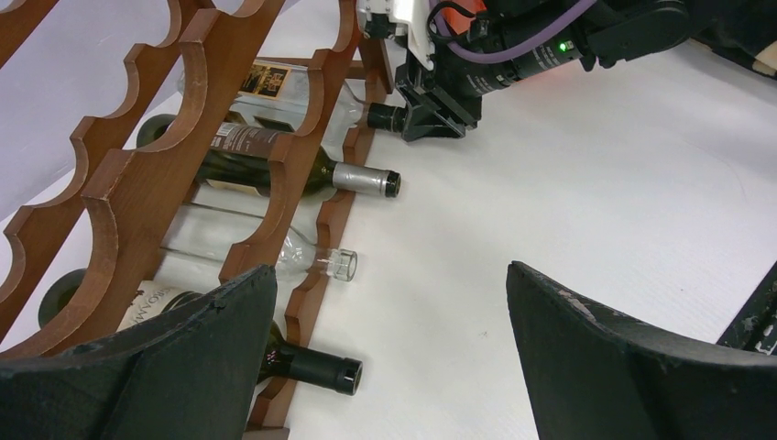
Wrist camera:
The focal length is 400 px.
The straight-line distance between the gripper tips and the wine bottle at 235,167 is 32 cm.
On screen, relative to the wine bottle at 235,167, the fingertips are lower.
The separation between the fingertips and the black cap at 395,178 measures 27 cm.
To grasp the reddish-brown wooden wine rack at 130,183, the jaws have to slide left.
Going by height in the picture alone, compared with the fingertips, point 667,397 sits lower.
